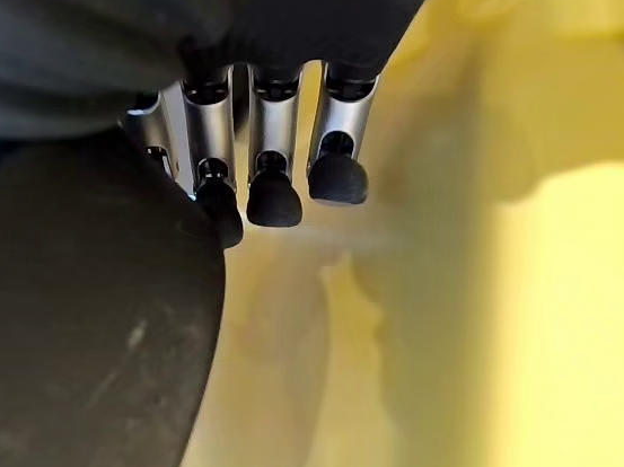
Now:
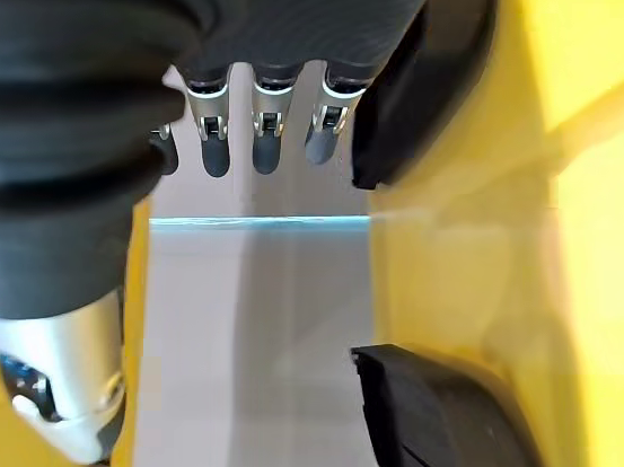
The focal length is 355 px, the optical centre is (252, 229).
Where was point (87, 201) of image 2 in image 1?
on the gripper
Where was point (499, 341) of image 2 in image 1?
out of view
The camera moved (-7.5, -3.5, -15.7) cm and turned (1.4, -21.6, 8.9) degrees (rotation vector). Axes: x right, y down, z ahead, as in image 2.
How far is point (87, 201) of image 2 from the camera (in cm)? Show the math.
Same point in image 1: it moves with the camera, so can't triangulate
Depth ≈ 6.6 cm
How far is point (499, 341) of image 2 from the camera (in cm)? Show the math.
Same point in image 1: out of view, so can't triangulate
Depth ≈ 12.8 cm
